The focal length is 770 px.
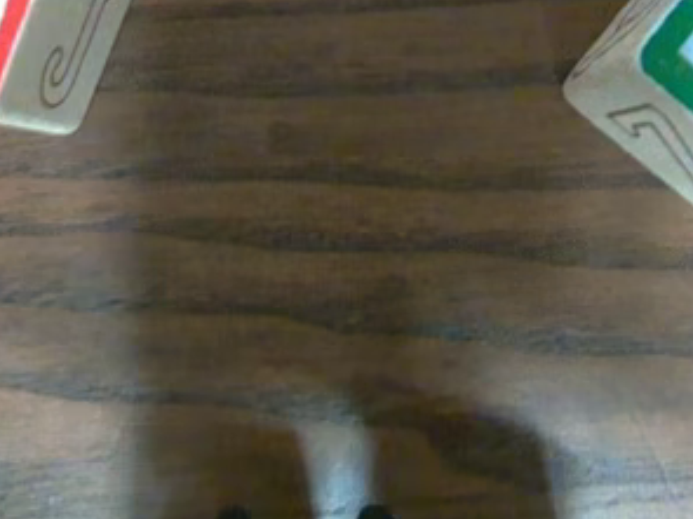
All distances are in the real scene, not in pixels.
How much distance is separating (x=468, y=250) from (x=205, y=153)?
4.2 centimetres

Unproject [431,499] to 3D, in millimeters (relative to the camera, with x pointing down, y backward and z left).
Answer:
(38, -121, -13)

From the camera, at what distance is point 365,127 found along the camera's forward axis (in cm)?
11.5

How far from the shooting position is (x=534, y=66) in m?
0.114

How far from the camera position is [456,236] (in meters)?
0.117

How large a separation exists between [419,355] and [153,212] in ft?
0.152

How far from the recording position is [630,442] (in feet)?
0.393

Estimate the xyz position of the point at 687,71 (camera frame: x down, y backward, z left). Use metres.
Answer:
(-0.020, -0.085, -0.036)

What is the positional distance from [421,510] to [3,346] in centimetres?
7.2

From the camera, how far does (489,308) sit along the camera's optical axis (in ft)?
0.387

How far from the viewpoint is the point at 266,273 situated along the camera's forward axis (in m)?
0.117

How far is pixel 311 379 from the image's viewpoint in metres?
0.119

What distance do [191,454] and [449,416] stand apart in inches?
1.63

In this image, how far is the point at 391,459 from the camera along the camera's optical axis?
0.120 m

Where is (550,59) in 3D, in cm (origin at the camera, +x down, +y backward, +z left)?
(-2.9, -11.4, -3.0)

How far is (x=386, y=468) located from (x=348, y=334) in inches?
0.88

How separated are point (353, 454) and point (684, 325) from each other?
54 mm

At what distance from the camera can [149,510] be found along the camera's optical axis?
4.76 inches
